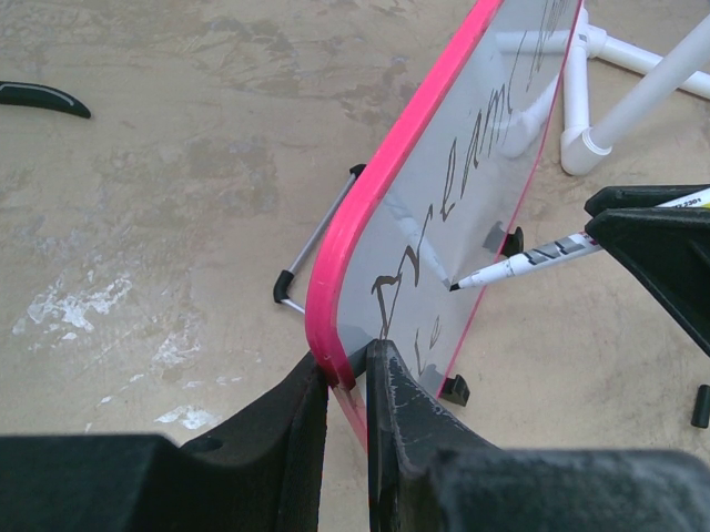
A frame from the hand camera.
Q1. distance camera the counter seen at (181, 166)
Give it in centimeters. Roughly is fine.
A1. 41 centimetres

Q2. distance camera pixel (415, 234)
Give it in centimeters. Roughly is fine.
A2. 16 centimetres

Q3. distance camera the whiteboard seen at (425, 212)
Give it in centimeters. Roughly is fine.
A3. 16 centimetres

Q4. distance camera the marker seen at (537, 255)
Give it in centimeters. Roughly is fine.
A4. 21 centimetres

Q5. distance camera pixel (132, 356)
Give it in centimeters. Roughly is fine.
A5. 34 centimetres

Q6. distance camera pixel (75, 173)
Give it in centimeters. Roughly is fine.
A6. 39 centimetres

Q7. Please report the distance between the lens and pixel (698, 397). Give it in centimeters. Roughly is fine.
A7. 41 centimetres

